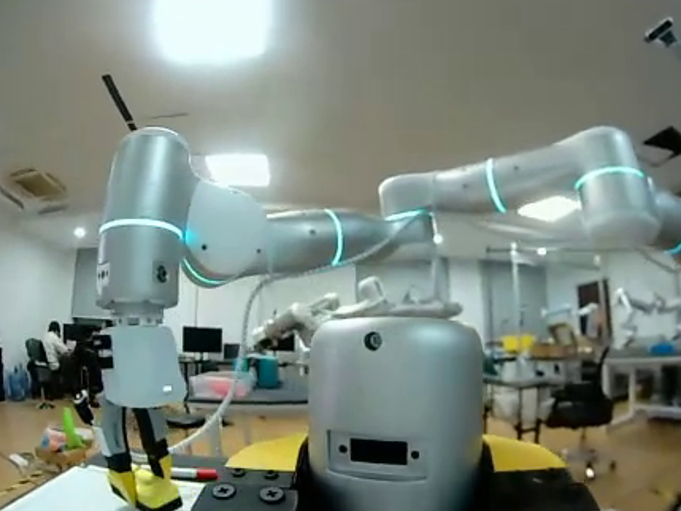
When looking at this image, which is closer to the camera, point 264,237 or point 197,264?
point 197,264

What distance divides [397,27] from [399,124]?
1.000m

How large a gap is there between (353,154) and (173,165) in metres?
2.855

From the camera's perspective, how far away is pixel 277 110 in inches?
94.56

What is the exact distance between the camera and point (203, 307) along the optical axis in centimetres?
460.5

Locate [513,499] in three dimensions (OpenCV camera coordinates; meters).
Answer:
(0.037, 0.055, 0.054)

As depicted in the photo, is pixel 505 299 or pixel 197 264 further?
pixel 505 299

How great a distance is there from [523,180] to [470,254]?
4.469m

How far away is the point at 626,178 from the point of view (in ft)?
1.170

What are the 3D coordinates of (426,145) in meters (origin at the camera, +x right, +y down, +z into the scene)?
(0.722, -0.993, 2.807)

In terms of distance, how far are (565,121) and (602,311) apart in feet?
10.834

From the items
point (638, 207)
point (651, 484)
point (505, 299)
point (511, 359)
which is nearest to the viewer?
point (638, 207)

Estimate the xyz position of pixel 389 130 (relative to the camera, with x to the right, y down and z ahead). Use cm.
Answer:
(37.4, -104.6, 265.6)

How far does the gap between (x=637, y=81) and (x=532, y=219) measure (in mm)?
2948

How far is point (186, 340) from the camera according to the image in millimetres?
4126

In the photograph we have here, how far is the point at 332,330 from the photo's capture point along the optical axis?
0.082 m

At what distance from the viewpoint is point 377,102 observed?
7.561 feet

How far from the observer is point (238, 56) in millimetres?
1814

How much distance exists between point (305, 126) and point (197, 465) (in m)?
2.563

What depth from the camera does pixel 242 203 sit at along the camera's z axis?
39.8 cm

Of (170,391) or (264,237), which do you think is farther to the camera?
(264,237)

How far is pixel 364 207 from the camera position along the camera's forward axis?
4.151m

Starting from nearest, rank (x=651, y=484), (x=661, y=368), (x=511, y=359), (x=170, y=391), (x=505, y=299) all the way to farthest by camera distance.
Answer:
(x=170, y=391) < (x=651, y=484) < (x=661, y=368) < (x=511, y=359) < (x=505, y=299)
